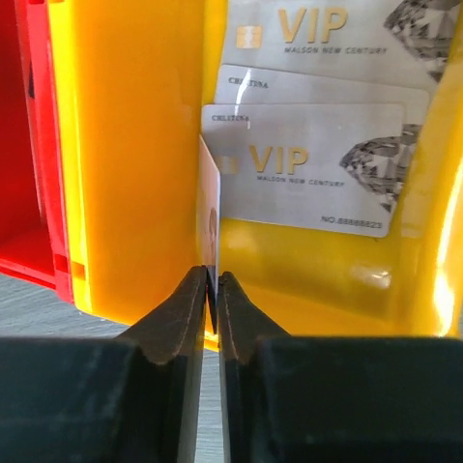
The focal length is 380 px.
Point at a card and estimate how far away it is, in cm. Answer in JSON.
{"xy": [308, 166], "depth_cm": 16.0}
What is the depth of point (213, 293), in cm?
13.1
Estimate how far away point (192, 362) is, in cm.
7.4
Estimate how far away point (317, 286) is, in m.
0.175
